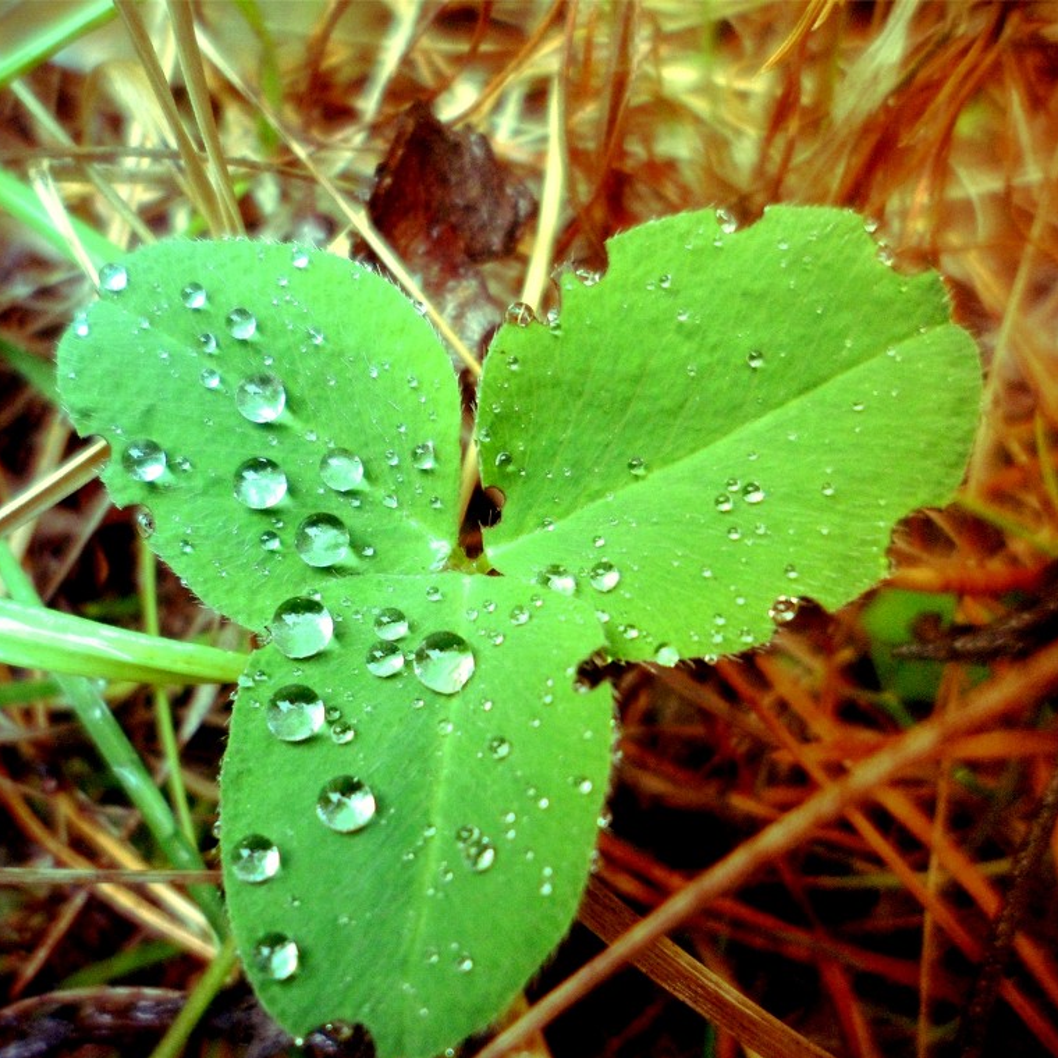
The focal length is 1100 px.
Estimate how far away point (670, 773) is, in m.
0.045
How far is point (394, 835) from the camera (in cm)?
3.0
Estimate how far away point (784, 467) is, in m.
0.034
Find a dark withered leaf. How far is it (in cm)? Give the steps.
Pixel: (450, 215)
Endpoints: (416, 105), (479, 348)
Apparent size = √((479 - 416)² + (348 - 105)²) = 251 px
Actual size ≈ 1.1 cm
Depth = focal length × actual size / apparent size = 1100 × 1.1 / 251 = 4.8 cm
